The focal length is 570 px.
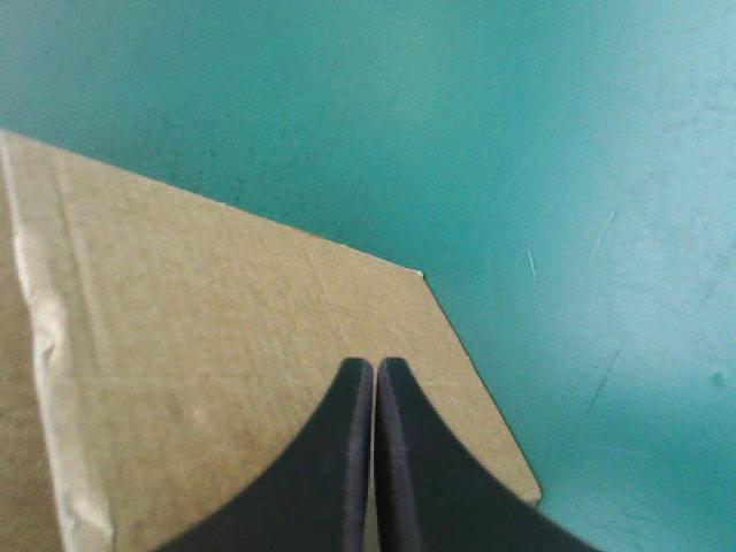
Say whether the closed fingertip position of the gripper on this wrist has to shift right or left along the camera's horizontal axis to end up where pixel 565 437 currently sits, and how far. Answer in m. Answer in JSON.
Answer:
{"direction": "right", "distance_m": 0.073}

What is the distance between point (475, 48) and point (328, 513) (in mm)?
247

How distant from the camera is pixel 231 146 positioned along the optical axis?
35.2 centimetres

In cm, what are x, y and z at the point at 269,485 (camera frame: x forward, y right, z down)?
(7.3, -1.2, 3.0)

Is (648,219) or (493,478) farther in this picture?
(648,219)

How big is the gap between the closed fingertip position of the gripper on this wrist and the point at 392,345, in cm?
7.7

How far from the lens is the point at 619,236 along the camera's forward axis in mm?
220

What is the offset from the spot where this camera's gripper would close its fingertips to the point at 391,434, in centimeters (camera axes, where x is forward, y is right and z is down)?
(-3.4, 0.3, -0.3)

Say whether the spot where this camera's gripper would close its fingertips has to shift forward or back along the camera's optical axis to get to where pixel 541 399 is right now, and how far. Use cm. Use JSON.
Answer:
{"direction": "forward", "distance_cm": 10.1}

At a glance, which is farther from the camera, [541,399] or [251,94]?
[251,94]

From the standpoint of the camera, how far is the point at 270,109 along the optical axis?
13.39 inches

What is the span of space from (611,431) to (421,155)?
0.14m

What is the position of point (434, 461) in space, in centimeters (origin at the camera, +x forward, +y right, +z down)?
(8.0, 0.9, 3.0)

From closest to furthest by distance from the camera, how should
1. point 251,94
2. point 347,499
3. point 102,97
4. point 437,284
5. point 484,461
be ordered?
point 347,499, point 484,461, point 437,284, point 251,94, point 102,97

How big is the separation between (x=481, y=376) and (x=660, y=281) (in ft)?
0.26

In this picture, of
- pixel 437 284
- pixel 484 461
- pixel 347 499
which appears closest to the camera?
pixel 347 499

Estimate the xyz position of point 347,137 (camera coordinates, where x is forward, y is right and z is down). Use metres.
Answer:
(0.303, -0.010, -0.060)

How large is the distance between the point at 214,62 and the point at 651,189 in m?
0.28

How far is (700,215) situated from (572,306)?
0.06 m

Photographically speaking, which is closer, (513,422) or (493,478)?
(493,478)

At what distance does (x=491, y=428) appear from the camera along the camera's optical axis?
218 millimetres

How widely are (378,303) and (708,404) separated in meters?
0.12

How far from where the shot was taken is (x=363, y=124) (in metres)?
0.30

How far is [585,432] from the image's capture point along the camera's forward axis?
21.3 cm

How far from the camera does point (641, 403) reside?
0.20m

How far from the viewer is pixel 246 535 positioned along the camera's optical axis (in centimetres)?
6.1

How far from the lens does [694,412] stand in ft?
0.64
